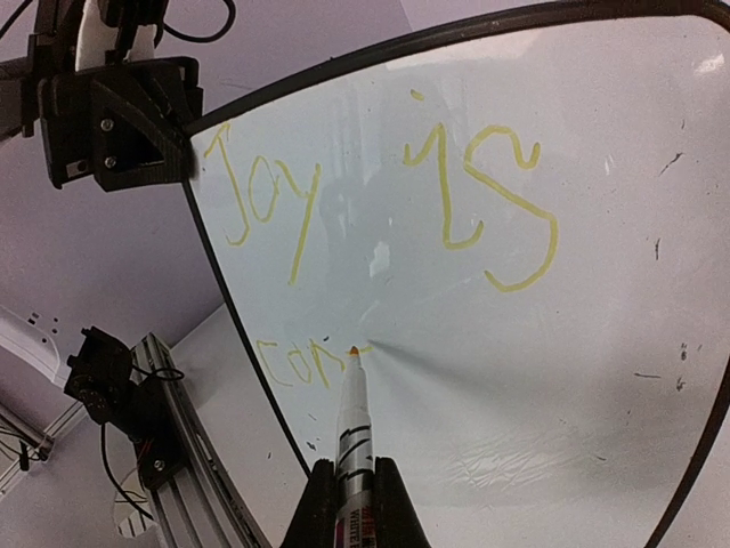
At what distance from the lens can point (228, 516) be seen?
325 millimetres

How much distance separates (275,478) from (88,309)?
1.360 feet

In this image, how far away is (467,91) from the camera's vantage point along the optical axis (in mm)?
89

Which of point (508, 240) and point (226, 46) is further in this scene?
point (226, 46)

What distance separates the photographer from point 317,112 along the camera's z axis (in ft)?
0.375

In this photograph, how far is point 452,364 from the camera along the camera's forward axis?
0.132m

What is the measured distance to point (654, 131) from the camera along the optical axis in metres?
0.069

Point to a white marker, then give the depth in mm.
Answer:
(354, 422), 104 mm

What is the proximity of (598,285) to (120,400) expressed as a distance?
457 mm

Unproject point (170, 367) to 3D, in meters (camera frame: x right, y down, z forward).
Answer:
(-0.289, 0.143, 0.555)

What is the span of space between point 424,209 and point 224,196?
0.288 ft

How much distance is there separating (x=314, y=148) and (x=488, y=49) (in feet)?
0.206

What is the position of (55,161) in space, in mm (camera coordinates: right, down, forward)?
(-167, -63, 168)

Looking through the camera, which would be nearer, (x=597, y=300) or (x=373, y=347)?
(x=597, y=300)

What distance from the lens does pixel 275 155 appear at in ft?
0.430

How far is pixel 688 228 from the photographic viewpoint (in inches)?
2.85

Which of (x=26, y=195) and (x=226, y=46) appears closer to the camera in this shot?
(x=26, y=195)

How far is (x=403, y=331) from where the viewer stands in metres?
0.137
